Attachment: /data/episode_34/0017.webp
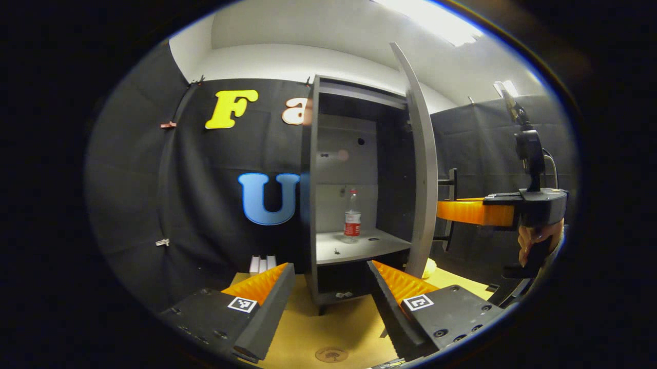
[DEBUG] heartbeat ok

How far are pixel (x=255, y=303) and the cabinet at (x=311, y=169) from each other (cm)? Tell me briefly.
Roughly 36.0 centimeters.
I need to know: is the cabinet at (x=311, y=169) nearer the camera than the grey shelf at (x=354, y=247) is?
Yes
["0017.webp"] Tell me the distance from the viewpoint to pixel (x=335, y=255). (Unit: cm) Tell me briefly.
Roughly 46.3 centimeters.
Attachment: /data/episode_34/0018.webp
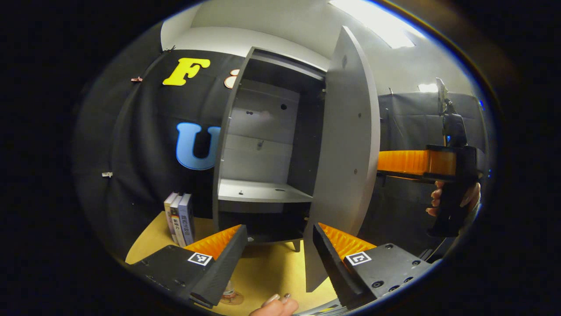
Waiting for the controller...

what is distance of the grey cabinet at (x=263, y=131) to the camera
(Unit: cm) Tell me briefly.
Looks like 73.6 centimeters.
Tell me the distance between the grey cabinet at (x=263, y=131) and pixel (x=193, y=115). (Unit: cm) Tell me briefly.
Close to 47.3 centimeters.
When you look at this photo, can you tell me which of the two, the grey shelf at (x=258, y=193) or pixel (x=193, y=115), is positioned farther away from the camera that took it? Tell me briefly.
Pixel (x=193, y=115), by depth.
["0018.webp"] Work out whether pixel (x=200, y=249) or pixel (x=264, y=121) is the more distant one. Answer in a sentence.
Pixel (x=264, y=121) is farther.
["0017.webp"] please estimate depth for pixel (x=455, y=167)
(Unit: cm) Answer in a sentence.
The camera is 101.3 centimeters from pixel (x=455, y=167).
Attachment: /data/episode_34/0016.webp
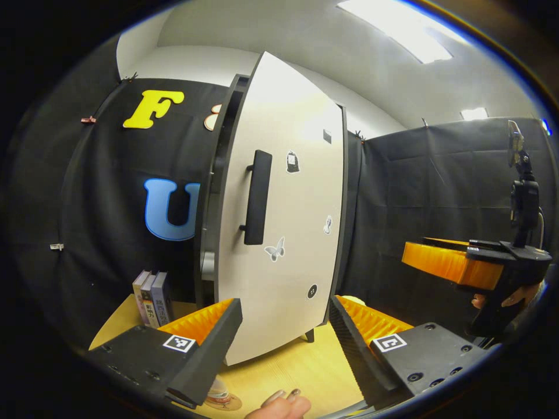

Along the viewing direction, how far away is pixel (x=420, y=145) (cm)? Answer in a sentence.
The camera is 96.7 centimeters from pixel (x=420, y=145).
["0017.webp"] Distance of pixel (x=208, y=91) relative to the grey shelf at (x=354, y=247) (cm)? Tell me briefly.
~124.9 centimeters
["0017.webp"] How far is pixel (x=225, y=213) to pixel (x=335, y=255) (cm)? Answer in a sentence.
They're about 62.0 centimeters apart.
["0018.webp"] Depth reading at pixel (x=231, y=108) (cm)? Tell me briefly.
Approximately 39.1 centimeters.
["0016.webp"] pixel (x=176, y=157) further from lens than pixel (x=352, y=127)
No
